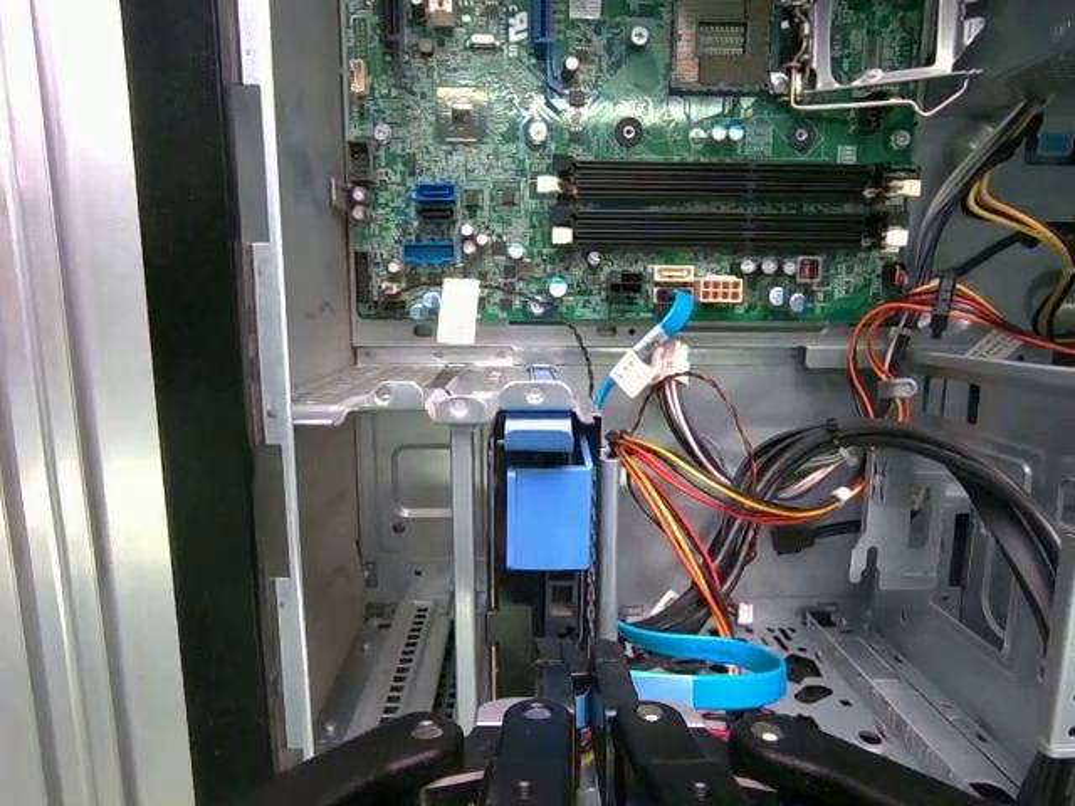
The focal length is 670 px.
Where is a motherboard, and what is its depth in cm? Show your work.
Location: (592, 158)
Endpoints: (348, 161), (909, 161)
Size in pixels = 909 − 348 = 561 px
Real size ≈ 24.1 cm
Distance = focal length × real size ÷ size in pixels = 670 × 24.1 ÷ 561 = 28.8 cm
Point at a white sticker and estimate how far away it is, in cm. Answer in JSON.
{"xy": [457, 323], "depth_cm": 23.3}
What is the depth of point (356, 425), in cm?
31.4
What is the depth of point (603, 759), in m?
0.116
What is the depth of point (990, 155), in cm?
27.2
